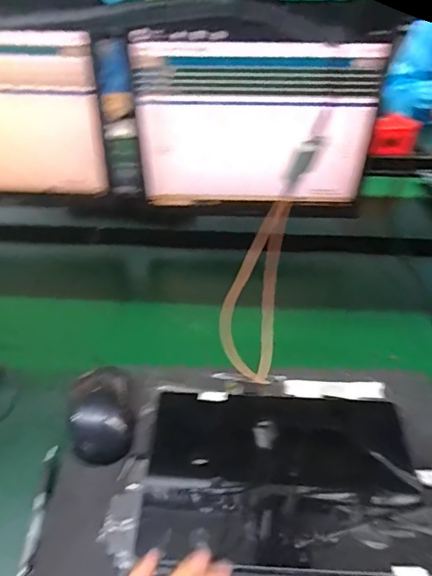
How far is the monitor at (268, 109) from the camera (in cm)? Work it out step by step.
Edges: (135, 116), (372, 129)
Real size ~ 37.3 cm
Apparent size = sqrt((372 - 135)**2 + (129 - 116)**2) = 237 px
Focal length ~ 450 px
Depth = focal length * real size / apparent size = 450 * 37.3 / 237 = 70.8 cm
